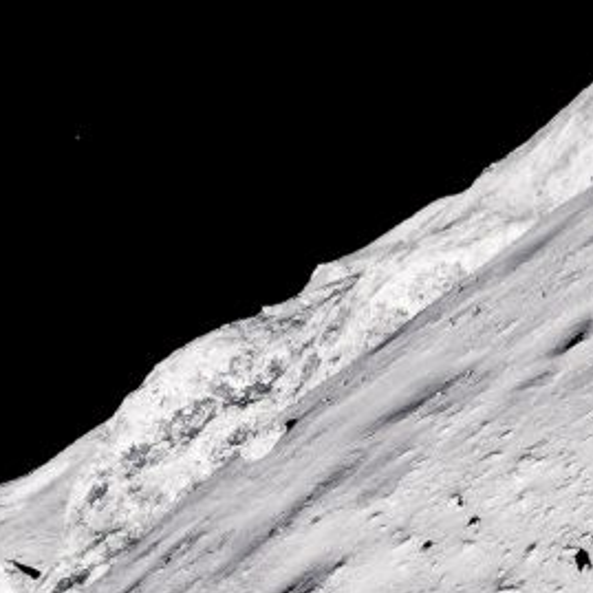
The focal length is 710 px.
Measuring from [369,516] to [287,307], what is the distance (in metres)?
9.07

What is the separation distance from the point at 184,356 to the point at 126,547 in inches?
156

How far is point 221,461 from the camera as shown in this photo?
9.68m

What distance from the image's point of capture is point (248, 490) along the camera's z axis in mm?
6712

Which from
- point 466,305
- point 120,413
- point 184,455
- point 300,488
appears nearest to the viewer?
point 300,488

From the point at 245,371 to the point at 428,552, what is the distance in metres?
8.22

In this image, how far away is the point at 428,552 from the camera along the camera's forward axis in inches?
133

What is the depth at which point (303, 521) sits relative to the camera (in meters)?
4.88

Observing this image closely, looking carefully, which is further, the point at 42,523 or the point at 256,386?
the point at 42,523

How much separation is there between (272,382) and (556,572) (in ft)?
27.2

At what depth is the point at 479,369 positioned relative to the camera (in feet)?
17.1

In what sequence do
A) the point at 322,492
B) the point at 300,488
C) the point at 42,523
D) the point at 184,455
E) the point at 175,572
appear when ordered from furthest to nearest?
the point at 42,523
the point at 184,455
the point at 175,572
the point at 300,488
the point at 322,492

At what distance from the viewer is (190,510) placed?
7927 millimetres

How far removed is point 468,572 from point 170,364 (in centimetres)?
965

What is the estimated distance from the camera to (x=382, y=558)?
3624 mm

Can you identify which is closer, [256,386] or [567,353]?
[567,353]

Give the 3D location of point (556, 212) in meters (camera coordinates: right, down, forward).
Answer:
(2.90, -0.85, 8.03)

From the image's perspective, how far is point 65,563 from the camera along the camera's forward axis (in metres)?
9.72

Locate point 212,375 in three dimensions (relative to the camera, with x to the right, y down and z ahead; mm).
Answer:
(-1345, 1379, 11516)

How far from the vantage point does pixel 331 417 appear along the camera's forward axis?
6.90 metres

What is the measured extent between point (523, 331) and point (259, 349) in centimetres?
699

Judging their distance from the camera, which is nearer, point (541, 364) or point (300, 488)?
point (541, 364)

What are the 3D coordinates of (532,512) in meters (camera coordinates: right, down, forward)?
(1.11, 1.02, 3.12)
